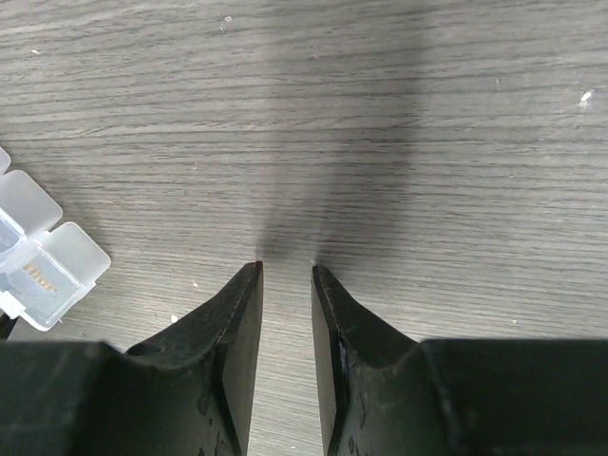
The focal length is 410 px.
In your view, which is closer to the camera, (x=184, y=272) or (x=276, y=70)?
(x=276, y=70)

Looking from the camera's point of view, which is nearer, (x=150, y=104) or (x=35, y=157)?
(x=150, y=104)

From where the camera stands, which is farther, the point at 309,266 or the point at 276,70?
the point at 309,266

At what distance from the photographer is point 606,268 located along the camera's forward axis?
120 millimetres

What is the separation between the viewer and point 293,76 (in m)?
0.117

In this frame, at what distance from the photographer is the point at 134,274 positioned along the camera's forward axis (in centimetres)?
18.2

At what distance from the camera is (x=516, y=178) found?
0.114 m

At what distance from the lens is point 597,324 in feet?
0.426

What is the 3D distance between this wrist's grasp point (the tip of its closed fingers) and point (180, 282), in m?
0.054

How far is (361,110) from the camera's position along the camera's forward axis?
0.381ft

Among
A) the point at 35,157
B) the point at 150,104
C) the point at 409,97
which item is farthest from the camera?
the point at 35,157

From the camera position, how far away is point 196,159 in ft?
0.460

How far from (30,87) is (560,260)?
0.186 metres

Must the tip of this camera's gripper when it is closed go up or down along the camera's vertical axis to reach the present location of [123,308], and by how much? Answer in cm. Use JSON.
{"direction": "down", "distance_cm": 2.2}

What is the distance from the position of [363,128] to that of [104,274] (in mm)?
140

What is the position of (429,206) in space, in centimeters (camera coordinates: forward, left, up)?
(12.6, -3.8, 0.7)

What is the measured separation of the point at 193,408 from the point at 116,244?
0.455 ft

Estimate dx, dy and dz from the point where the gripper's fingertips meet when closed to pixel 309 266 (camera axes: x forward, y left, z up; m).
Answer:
(0.002, -0.009, 0.003)

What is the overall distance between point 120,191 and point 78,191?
0.021 m

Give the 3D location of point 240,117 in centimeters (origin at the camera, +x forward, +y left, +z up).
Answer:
(12.8, 2.0, 3.5)

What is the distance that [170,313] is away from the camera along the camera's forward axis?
0.621ft

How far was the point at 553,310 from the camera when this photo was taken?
0.431 feet

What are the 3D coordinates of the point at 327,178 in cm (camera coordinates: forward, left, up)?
(13.0, -0.7, 1.6)

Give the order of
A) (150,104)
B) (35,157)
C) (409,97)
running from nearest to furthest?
1. (409,97)
2. (150,104)
3. (35,157)

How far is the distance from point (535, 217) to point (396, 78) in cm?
5.6

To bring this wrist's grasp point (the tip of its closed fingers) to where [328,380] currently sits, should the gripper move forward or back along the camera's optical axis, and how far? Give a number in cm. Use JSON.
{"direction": "back", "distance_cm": 5.5}

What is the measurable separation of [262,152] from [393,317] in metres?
0.076
